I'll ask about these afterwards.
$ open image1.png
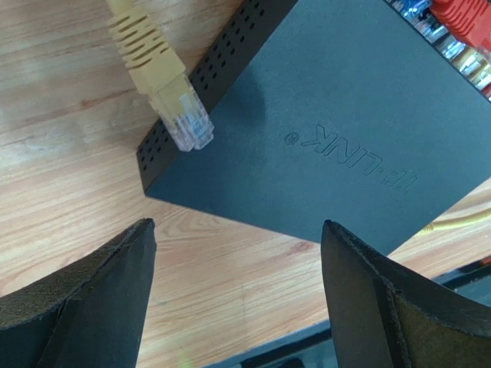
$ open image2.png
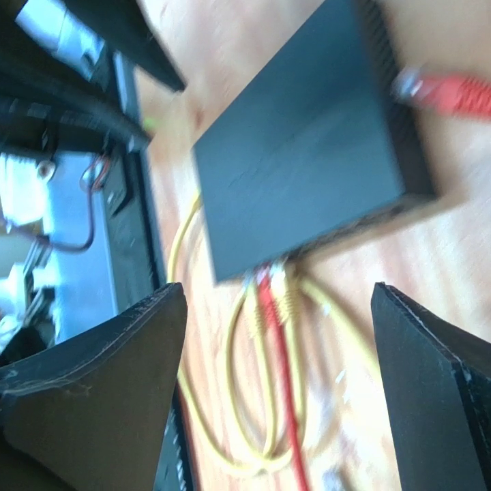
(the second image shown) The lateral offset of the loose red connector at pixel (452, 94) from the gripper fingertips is 0.069 m to the right.
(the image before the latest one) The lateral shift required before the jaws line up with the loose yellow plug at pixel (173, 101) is 0.019 m to the left.
